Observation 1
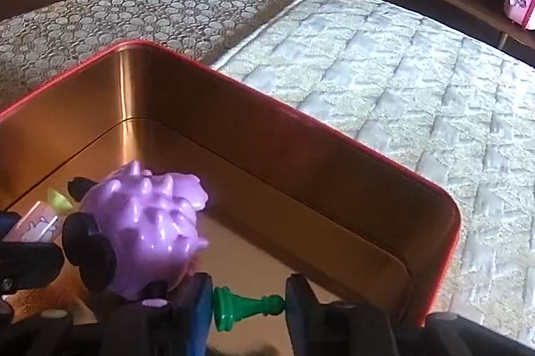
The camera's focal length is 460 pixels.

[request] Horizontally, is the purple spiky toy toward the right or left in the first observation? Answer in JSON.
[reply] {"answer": "left"}
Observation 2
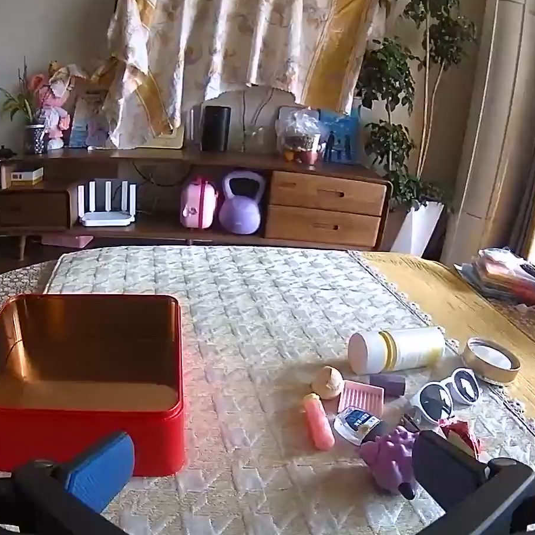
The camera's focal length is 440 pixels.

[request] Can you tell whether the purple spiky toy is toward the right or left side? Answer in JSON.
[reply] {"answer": "right"}
